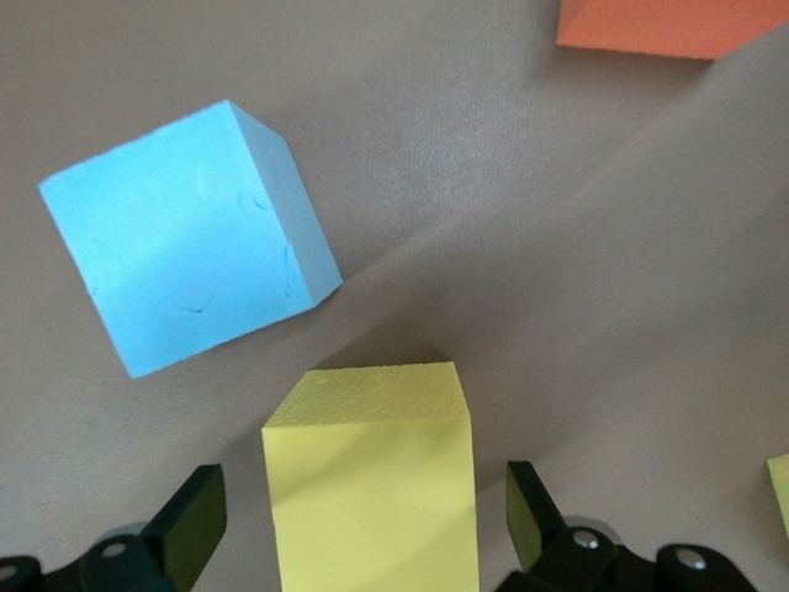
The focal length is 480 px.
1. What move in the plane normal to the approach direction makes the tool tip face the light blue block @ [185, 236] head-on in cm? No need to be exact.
In the plane perpendicular to the gripper's axis, the tool must move to align with the light blue block @ [185, 236] by 5 centimeters to the left and 8 centimeters up.
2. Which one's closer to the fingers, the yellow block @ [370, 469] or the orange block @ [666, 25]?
Of the yellow block @ [370, 469] and the orange block @ [666, 25], the one with less distance to the fingertips is the yellow block.
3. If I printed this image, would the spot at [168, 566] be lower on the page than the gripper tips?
Yes.
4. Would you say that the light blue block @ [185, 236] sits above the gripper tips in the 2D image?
Yes.
